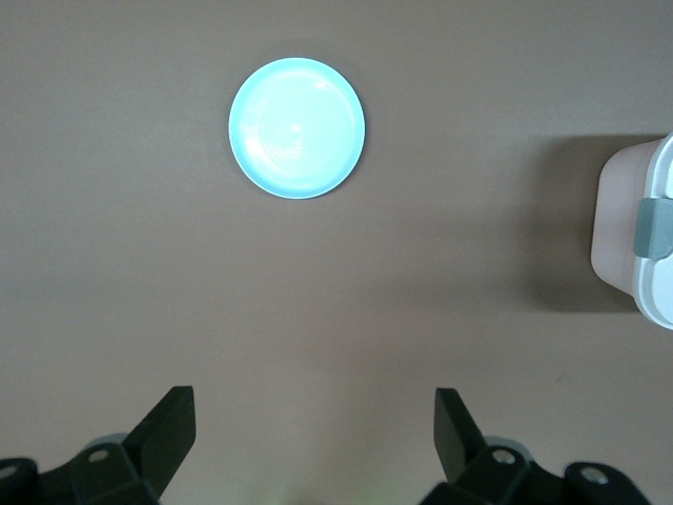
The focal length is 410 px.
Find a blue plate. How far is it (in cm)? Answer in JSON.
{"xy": [296, 118], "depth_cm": 56.4}
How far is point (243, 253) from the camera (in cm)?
60.5
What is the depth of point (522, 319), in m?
0.618
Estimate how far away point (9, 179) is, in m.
0.589
